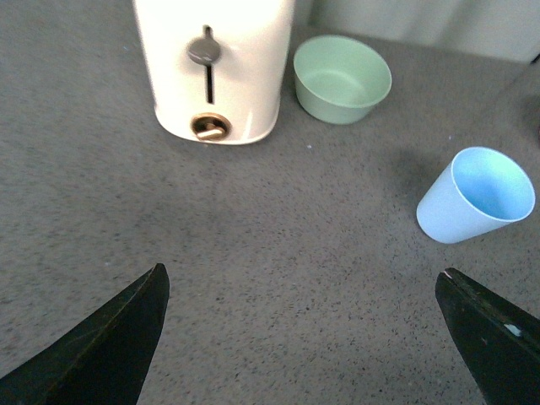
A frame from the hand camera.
[request] How far left or right of the fingertips is the green bowl at (342, 78) (inches)?
[reply] 3.5 to the right
[request] Forward distance along the gripper's pointing direction, fingertips to the cup at (483, 193) (inches)? Number only.
[reply] 8.8
[request] Relative to the TCP, is the cup at (483, 193) off to the right? Return a boolean.
[reply] True
[request] What's the distance from my viewpoint to the green bowl at (342, 78) (inches)? Number only.
[reply] 17.8
